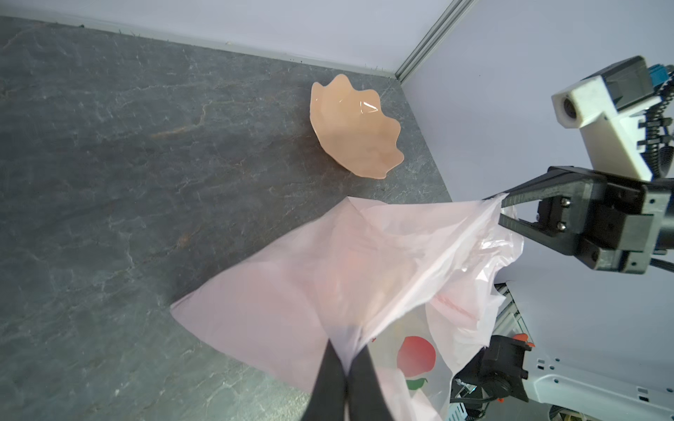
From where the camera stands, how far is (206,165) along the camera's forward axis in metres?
0.403

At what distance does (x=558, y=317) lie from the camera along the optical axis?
0.625 meters

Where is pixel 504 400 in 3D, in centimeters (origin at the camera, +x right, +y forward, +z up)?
(38.1, 54.7, -42.0)

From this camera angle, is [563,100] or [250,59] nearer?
[563,100]

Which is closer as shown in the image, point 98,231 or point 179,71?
point 98,231

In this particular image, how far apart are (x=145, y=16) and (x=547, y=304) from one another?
1.097m

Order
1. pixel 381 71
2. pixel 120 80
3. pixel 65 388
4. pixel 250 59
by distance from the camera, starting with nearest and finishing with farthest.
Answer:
pixel 65 388
pixel 120 80
pixel 250 59
pixel 381 71

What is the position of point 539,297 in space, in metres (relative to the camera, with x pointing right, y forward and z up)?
(0.548, 0.650, -0.233)

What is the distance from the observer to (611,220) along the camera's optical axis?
0.562 ft

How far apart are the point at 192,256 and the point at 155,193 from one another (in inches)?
4.11

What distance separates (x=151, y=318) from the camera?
304 millimetres

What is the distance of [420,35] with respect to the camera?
723 millimetres

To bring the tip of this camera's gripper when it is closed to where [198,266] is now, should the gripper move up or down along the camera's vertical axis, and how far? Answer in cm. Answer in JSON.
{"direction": "down", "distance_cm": 3.1}

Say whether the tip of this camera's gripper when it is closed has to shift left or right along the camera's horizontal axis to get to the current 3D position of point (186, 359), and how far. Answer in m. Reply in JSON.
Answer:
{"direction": "left", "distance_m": 0.199}

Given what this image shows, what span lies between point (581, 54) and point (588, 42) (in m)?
0.021

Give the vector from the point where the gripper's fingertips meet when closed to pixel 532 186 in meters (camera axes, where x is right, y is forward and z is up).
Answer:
(0.164, 0.107, 0.067)

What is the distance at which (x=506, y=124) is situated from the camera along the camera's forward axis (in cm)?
62.0

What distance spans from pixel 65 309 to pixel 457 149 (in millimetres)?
855

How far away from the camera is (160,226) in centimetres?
34.2

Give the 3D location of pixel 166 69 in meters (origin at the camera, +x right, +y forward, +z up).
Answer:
(-0.312, 0.425, 0.232)

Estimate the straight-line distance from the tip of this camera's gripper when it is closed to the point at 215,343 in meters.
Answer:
0.311

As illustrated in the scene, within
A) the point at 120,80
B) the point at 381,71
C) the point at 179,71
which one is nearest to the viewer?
the point at 120,80

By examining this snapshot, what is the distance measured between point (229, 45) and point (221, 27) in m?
0.031

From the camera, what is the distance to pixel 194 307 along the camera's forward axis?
325 millimetres

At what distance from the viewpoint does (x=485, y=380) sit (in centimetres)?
40.4

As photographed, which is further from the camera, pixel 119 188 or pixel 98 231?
pixel 119 188

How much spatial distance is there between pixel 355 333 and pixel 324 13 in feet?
2.157
